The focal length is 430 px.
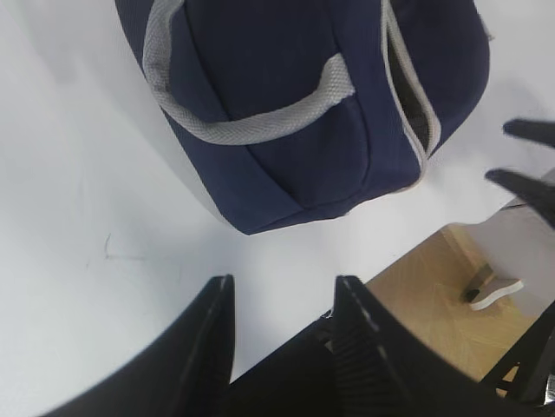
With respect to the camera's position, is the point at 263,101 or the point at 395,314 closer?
the point at 263,101

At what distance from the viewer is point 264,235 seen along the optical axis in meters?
0.406

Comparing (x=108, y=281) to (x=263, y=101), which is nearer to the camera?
(x=263, y=101)

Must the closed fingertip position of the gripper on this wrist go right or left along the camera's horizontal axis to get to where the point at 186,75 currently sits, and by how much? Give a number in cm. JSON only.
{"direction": "left", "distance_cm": 6.3}

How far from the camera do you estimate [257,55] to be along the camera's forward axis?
240 millimetres

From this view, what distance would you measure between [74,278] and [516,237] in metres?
1.262

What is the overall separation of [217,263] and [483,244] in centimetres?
124.7

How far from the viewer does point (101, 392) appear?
0.067m

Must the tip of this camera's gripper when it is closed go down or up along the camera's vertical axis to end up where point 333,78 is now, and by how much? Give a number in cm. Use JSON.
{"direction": "up", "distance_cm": 8.7}

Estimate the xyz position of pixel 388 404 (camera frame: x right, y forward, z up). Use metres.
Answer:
(0.018, 0.069, -0.033)

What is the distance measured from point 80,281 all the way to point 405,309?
1.176 metres

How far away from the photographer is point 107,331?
1.135 feet

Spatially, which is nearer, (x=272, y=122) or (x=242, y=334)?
(x=272, y=122)

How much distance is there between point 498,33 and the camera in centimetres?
57.3

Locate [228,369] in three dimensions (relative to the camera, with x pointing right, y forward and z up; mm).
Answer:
(-13, 109, -44)

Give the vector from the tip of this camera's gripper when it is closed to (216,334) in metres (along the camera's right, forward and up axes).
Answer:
(-0.015, -0.030, 0.002)

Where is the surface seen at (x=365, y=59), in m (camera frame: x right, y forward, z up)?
(0.044, 0.213, 0.067)

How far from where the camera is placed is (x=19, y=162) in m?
0.342

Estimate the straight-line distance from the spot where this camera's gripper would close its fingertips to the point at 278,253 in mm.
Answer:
290

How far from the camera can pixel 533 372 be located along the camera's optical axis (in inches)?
21.40

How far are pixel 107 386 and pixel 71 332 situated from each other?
1.015ft

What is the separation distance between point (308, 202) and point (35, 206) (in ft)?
0.724

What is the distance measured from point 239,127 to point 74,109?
192 millimetres

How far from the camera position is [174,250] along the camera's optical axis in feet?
1.227

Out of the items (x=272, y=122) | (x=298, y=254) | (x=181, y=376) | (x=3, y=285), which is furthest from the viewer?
(x=298, y=254)

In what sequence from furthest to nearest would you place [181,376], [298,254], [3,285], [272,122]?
[298,254], [3,285], [272,122], [181,376]

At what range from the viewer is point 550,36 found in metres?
0.614
